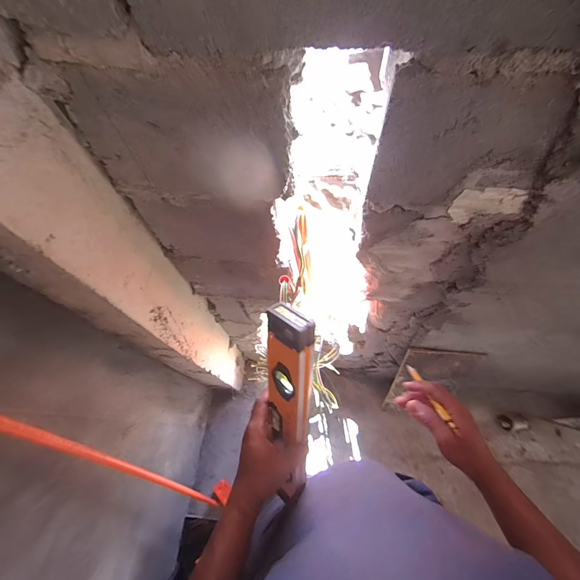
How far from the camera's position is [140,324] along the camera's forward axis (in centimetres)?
63.6

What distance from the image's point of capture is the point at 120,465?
73.9 centimetres

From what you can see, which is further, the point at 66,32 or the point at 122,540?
the point at 122,540

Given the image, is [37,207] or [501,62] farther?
[37,207]

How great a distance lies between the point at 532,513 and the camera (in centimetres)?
40.5

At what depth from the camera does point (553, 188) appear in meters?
0.387

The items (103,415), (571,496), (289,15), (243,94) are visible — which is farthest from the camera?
(571,496)

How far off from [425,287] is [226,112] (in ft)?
1.782

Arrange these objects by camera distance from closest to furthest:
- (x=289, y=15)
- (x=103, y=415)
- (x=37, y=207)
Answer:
1. (x=289, y=15)
2. (x=37, y=207)
3. (x=103, y=415)

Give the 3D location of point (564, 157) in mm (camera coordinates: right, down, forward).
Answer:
(305, -148, 357)

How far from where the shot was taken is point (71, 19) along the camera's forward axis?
302 mm

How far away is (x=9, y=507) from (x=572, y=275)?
3.435 feet

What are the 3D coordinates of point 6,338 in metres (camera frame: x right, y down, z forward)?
(-0.448, 0.077, 0.506)

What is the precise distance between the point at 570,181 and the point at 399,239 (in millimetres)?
229

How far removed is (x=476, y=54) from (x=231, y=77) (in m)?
0.231

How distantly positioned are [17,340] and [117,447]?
45.4cm

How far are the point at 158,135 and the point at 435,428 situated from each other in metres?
0.548

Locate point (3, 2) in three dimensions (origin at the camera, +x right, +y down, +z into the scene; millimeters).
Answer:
(-262, -264, 294)

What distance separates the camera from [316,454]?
4.624 feet

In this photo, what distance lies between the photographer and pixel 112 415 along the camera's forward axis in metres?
0.806

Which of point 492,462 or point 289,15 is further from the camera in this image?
point 492,462

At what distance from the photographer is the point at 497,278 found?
0.600 metres

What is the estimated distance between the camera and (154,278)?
67.4 cm
